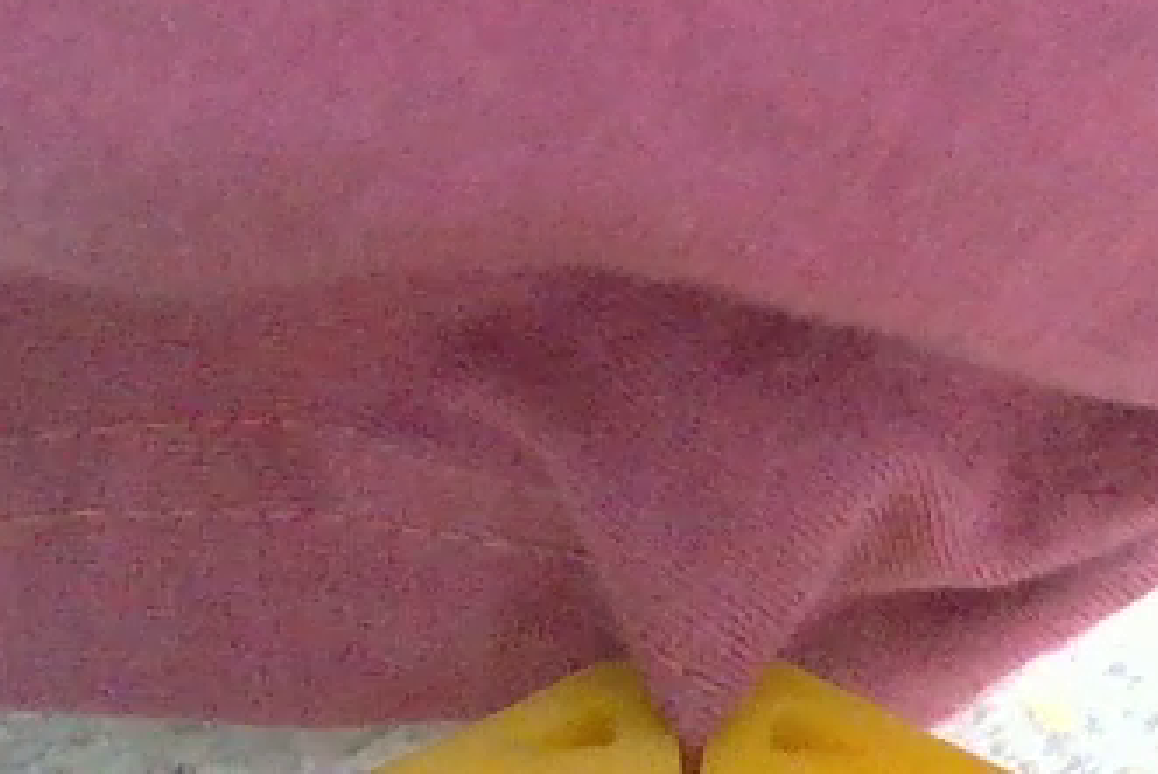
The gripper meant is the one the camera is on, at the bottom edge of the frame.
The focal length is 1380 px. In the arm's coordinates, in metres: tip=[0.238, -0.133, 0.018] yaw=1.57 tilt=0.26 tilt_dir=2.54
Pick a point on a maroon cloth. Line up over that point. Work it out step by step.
Maroon cloth: at (704, 583)
Going straight down, the gripper lands at: (674, 695)
Gap right in the image: about 0.001 m
Gap up in the image: about 0.013 m
Image right, in the arm's axes = (cos(yaw), sin(yaw)) = (cos(1.57), sin(1.57)) = (0.001, 1.000)
Image up, in the arm's axes = (-sin(yaw), cos(yaw)) = (-1.000, 0.001)
Move = gap right * image right + gap up * image up = 0.001 * (0.001, 1.000) + 0.013 * (-1.000, 0.001) = (-0.013, 0.001) m
New position = tip + move = (0.238, -0.133) + (-0.013, 0.001) = (0.225, -0.132) m
Distance to move = sqrt((-0.013)^2 + 0.001^2) = 0.013 m
Already lined up (within 0.02 m)? 0.013 < 0.02, so yes
